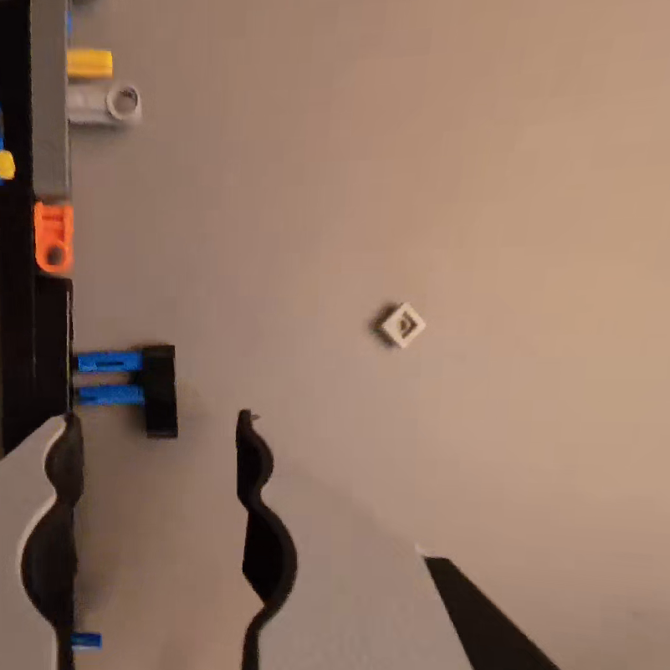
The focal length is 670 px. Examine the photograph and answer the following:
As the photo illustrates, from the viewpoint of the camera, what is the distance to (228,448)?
0.566 feet

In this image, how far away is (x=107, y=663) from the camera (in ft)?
0.534

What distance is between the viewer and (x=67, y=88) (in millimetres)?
149

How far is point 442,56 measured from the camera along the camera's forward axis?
0.610ft

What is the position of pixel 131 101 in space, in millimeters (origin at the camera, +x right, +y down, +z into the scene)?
(-49, -52, 163)

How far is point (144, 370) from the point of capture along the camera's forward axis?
0.160 meters

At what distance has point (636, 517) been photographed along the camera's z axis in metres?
0.205

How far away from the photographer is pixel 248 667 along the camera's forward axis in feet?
0.233

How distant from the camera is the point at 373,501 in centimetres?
18.4

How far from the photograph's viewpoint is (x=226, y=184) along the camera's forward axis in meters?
0.172
